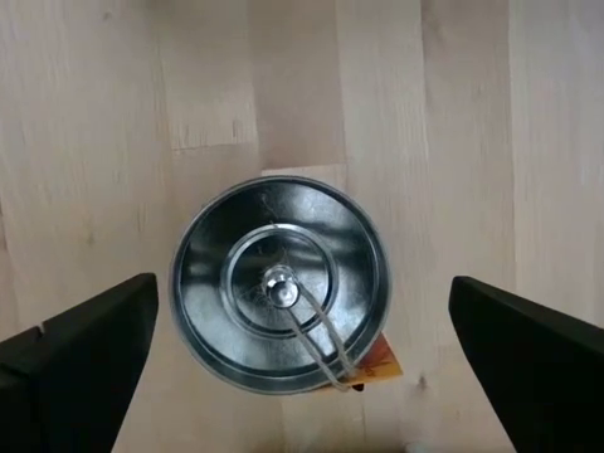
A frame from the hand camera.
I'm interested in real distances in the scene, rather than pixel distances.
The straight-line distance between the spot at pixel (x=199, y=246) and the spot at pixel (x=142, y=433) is 16 cm.
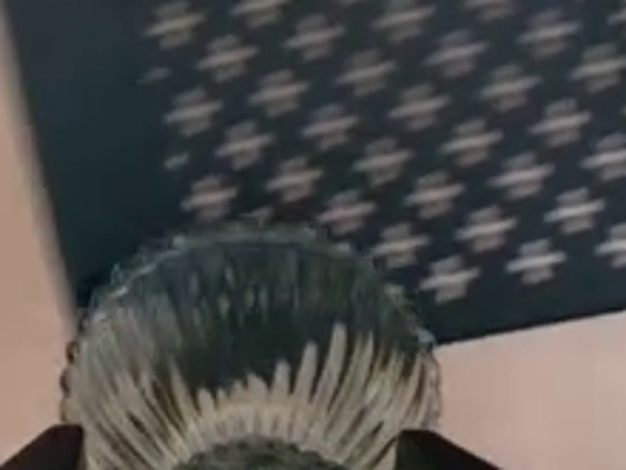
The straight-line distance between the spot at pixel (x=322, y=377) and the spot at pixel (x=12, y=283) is 22 cm.
